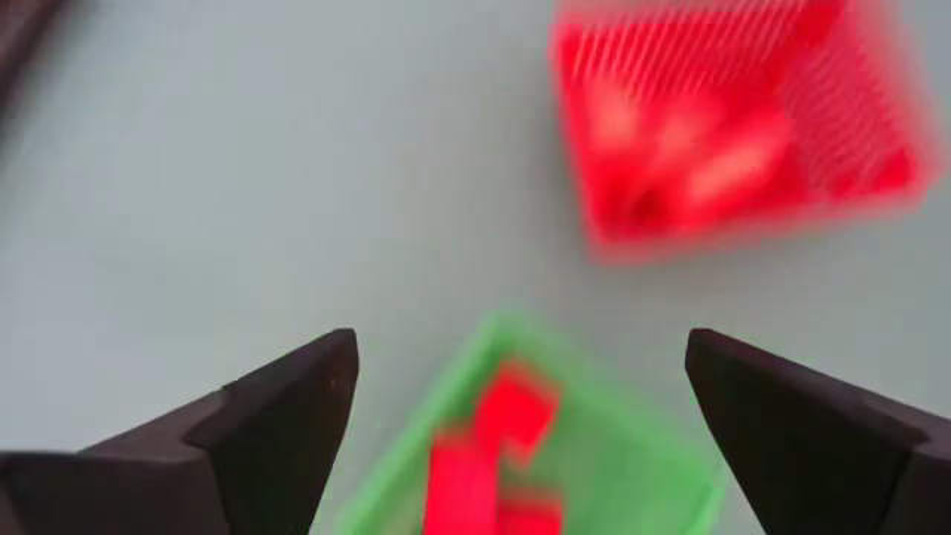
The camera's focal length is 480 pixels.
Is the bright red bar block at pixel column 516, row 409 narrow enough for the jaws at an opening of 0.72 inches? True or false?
false
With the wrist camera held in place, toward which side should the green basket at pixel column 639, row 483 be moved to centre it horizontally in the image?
left
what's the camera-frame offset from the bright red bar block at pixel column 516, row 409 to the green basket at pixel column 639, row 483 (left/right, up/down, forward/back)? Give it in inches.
right 2.4, down 1.7, forward 1.0
